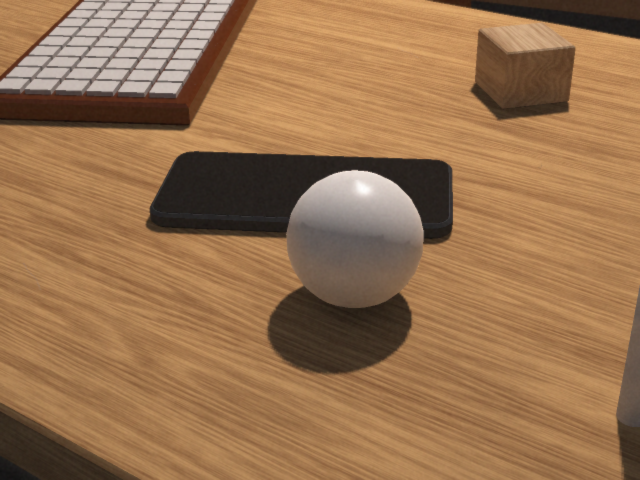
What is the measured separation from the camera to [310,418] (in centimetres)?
35.2

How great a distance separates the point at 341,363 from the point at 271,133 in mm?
216

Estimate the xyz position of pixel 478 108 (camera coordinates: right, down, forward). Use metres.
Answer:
(0.096, -0.079, 0.587)

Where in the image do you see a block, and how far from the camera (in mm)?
[524,65], 573 mm

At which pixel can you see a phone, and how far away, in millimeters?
[279, 185], 488 millimeters

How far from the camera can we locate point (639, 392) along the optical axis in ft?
1.106

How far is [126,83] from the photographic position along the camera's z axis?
0.585 metres

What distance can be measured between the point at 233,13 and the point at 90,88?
164 millimetres

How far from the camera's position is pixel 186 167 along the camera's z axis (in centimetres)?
50.7

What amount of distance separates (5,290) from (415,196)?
0.643ft

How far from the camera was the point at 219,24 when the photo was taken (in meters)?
0.685

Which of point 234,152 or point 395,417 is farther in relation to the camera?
point 234,152

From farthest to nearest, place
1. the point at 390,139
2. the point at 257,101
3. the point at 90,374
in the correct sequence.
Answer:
the point at 257,101 > the point at 390,139 > the point at 90,374

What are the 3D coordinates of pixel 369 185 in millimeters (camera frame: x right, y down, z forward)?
(20, -22, 385)

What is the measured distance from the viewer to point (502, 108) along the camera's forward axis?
58.4 cm

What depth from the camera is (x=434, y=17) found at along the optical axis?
2.409 feet

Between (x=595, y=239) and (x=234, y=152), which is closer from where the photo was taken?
(x=595, y=239)

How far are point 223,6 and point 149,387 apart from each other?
410 mm

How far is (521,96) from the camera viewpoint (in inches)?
22.94
